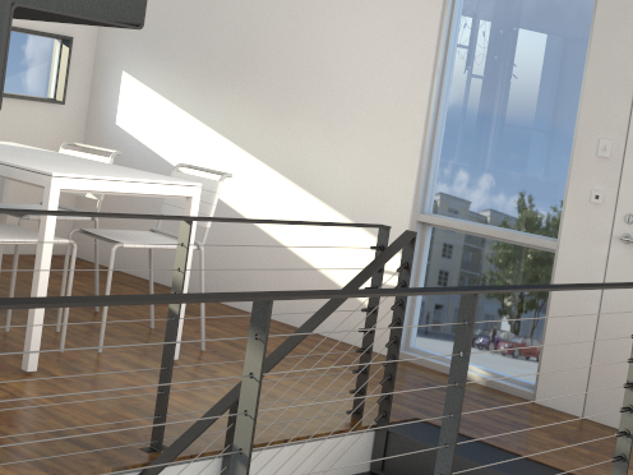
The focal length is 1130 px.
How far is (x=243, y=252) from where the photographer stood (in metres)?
6.00

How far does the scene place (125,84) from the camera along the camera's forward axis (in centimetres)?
670

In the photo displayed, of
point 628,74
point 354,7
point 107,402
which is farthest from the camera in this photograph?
point 354,7

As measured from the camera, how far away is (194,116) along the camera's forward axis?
628 centimetres

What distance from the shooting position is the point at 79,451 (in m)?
3.34

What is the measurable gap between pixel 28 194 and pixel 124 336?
2.12 metres

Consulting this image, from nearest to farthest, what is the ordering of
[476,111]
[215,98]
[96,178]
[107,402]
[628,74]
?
1. [107,402]
2. [96,178]
3. [628,74]
4. [476,111]
5. [215,98]

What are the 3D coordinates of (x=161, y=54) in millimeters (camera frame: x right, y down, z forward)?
(-889, -1052, 6488)

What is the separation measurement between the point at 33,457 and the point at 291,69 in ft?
9.91

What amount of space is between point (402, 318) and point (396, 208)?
137 cm

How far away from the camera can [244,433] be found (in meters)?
2.20

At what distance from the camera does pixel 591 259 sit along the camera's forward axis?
460cm

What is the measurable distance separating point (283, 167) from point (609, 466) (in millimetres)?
2489

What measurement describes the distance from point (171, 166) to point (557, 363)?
266 cm

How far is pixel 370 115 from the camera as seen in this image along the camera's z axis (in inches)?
213

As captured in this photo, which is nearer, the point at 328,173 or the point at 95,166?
the point at 95,166

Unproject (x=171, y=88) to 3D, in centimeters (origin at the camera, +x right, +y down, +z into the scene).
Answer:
(-82, -84, 642)

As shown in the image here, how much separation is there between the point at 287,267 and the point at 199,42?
1.42m

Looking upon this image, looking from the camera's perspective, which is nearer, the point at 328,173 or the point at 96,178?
the point at 96,178

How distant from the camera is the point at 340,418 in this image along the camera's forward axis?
161 inches

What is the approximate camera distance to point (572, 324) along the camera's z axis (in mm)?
4653

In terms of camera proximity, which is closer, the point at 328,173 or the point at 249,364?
the point at 249,364

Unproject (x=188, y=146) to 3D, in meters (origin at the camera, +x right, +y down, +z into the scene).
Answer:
(-0.71, -0.51, 6.31)
